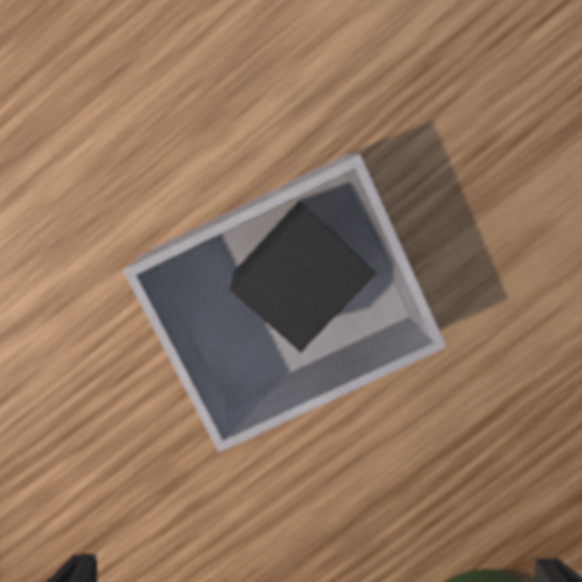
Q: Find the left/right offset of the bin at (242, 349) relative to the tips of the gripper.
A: 2.7 cm left to line up with the bin at (242, 349).
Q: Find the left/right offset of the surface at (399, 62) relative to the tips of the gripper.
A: 7.2 cm right to line up with the surface at (399, 62).
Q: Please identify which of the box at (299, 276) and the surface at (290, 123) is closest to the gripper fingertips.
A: It's the box at (299, 276) that's closer.
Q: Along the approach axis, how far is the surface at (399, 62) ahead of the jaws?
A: Looks like 36.2 cm.
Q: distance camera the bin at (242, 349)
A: Approximately 51.0 cm.
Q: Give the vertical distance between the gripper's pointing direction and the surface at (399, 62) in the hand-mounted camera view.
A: That's 13.6 cm up, gripper frame.
